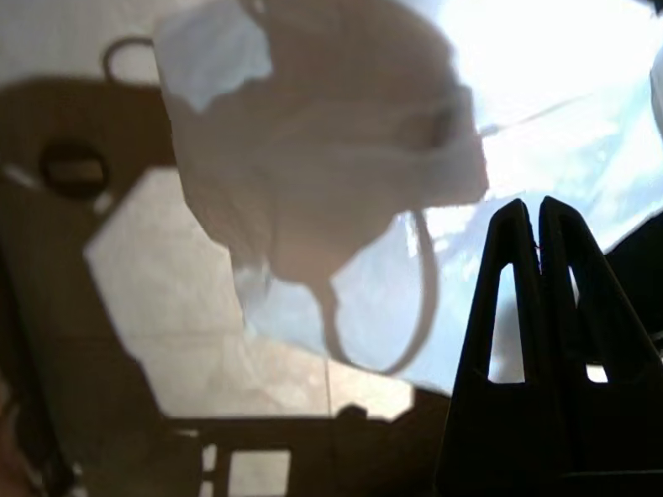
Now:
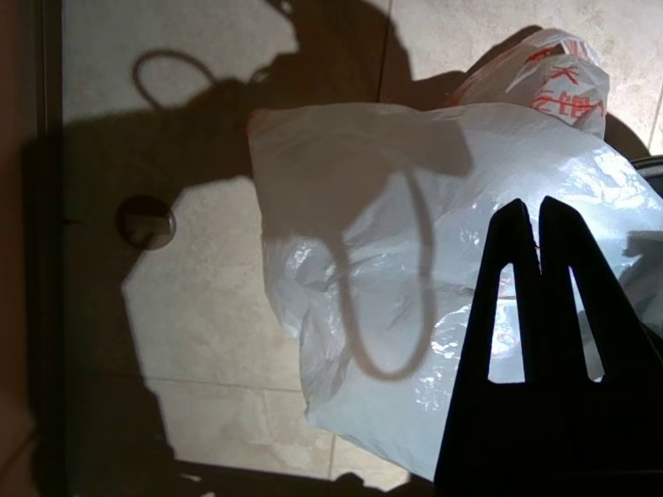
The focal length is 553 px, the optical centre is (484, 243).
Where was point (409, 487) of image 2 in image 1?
[414, 413]
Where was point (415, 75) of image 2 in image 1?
out of view
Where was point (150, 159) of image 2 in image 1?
[61, 97]
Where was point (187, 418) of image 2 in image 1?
[169, 373]
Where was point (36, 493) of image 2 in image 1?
[27, 467]
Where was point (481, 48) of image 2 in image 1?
out of view
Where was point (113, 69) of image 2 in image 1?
out of view
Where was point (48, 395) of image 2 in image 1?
[15, 368]
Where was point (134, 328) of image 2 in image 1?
[91, 286]
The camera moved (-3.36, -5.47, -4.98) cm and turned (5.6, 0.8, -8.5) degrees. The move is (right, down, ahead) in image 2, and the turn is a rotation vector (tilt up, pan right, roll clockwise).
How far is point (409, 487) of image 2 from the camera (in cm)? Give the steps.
In image 1: (414, 413)
Lens distortion: small
Corrected for the turn = (414, 413) rotated by (-5.6, -0.8, 8.5) degrees = (374, 461)
Disparity in x = 374 - 409 = -35 px
Pixels from centre = 374 - 484 = -110 px
Depth = (focal length * move right - pixels from centre * move ahead) / disparity = (553 * (-3.36) - (-110) * (-4.98)) / (-35) = (-1858.08 - 547.8) / (-35) = -2405.88 / (-35) = 68.7 cm
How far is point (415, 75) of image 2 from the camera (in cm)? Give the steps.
In image 1: out of view, so can't triangulate
Depth ≈ 56.2 cm
